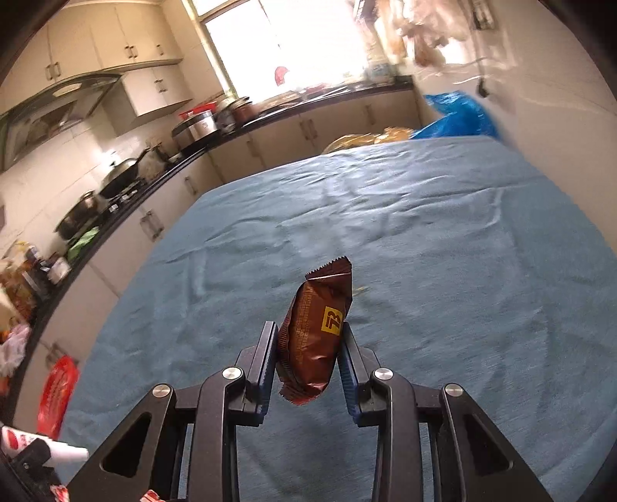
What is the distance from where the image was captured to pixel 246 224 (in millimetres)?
335

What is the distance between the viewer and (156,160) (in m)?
1.379

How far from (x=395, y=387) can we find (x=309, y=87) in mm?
1957

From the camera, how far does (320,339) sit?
9.9 cm

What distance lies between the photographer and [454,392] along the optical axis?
0.061m

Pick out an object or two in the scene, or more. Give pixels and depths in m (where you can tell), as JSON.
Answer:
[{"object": "red basket", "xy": [58, 390]}, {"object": "brown wrapper", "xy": [312, 336], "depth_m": 0.099}]

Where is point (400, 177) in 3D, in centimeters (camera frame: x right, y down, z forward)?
(13.5, -12.4, 29.4)

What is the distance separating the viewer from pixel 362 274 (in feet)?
0.639

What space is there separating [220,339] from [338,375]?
0.109 metres

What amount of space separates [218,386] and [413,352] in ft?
0.385

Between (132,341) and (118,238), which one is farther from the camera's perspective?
(118,238)

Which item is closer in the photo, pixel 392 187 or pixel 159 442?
pixel 159 442

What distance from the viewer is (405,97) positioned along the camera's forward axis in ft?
3.375

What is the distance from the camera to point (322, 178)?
369mm

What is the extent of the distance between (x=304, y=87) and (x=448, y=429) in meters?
1.989

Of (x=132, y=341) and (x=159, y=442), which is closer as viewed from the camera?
(x=159, y=442)

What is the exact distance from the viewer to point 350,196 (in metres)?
0.296

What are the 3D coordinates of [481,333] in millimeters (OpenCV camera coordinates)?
(117, 44, 119)
